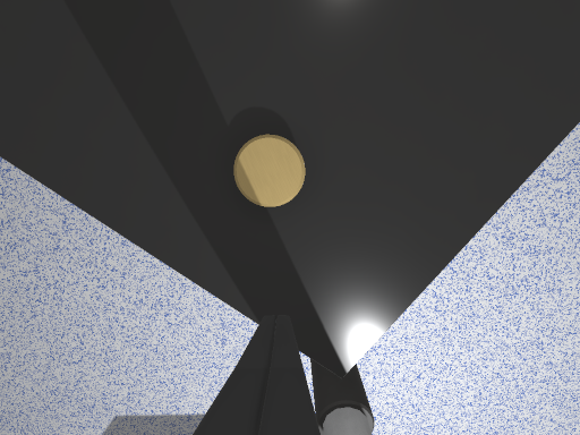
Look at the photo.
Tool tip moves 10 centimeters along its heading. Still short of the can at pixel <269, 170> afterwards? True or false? true
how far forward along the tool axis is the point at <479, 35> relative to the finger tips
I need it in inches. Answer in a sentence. Depth-wise, along the approach, the point at <479, 35> lies in front of the fingers by 9.3 inches.
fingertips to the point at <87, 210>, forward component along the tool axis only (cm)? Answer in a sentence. Moving straight along its axis, the tool tip reaches the level of the point at <87, 210> after 22.7 centimeters.
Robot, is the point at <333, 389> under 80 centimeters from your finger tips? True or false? true
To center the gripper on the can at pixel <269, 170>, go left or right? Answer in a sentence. In the photo, the can at pixel <269, 170> is found to the left of the gripper.
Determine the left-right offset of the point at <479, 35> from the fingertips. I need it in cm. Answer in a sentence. The lateral shift required before the jaws line up with the point at <479, 35> is 22.4 centimeters to the right.
